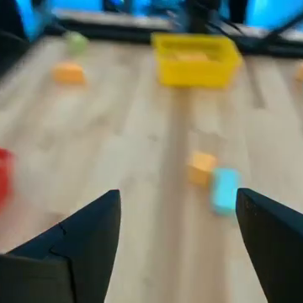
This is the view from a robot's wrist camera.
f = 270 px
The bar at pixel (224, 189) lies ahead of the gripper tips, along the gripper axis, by 19.9 cm.
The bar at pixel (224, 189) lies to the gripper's right.
